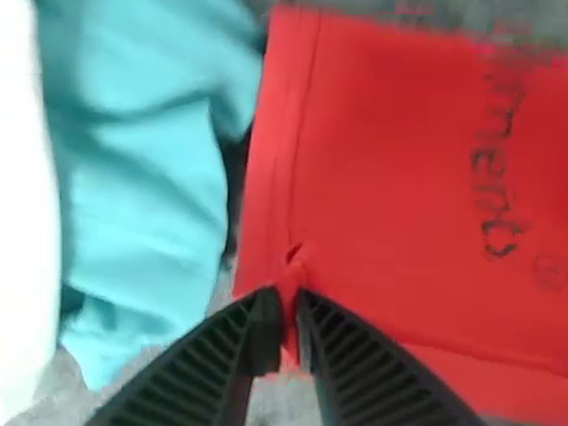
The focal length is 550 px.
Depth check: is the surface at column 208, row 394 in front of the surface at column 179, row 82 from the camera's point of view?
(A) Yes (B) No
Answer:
(A) Yes
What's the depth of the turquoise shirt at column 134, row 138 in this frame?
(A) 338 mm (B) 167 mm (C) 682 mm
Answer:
(B) 167 mm
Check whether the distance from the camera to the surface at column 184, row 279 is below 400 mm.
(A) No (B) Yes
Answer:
(B) Yes
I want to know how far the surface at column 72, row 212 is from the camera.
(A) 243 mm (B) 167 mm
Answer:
(B) 167 mm
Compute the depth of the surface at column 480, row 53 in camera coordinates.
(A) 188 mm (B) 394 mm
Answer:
(A) 188 mm
